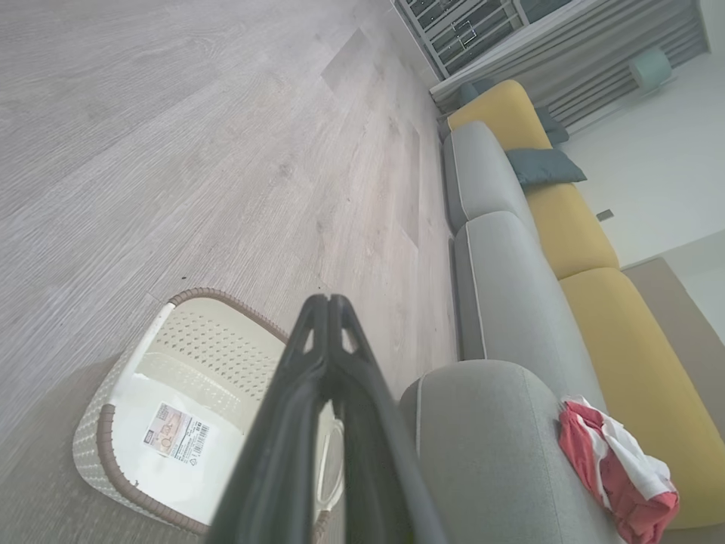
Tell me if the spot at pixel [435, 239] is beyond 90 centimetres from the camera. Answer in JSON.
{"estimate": true}
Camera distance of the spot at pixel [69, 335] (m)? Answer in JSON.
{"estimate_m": 0.426}
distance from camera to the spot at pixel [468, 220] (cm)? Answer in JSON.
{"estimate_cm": 204.7}
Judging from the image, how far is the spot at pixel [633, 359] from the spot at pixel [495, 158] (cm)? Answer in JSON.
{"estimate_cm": 134.6}
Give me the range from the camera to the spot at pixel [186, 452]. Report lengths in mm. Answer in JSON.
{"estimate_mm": 476}
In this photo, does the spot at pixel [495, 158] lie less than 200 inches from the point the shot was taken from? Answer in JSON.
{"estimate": true}
